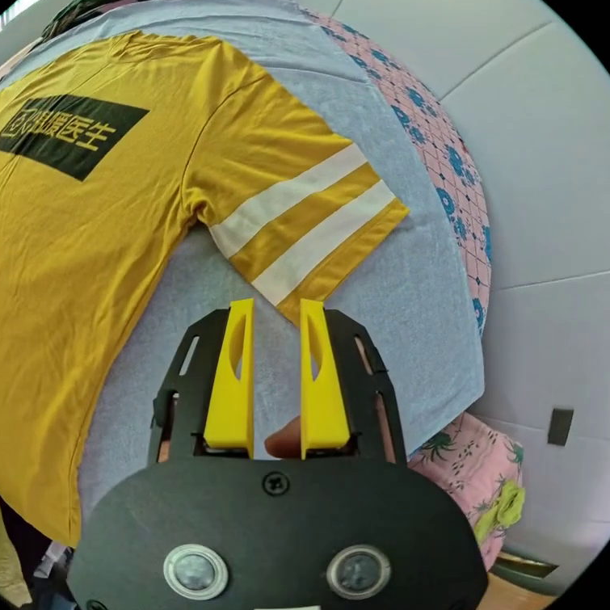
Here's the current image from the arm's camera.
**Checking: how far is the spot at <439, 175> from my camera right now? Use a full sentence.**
The estimated depth of the spot at <439, 175> from the camera is 344 mm.

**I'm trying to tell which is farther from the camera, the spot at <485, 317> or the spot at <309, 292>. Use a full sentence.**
Between the spot at <309, 292> and the spot at <485, 317>, the one that lies farther from the camera is the spot at <485, 317>.

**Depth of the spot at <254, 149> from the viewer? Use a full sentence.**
In this image, the depth of the spot at <254, 149> is roughly 209 mm.

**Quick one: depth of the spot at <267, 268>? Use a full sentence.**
The camera is separated from the spot at <267, 268> by 201 mm.

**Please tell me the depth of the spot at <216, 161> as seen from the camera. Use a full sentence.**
The camera is separated from the spot at <216, 161> by 190 mm.

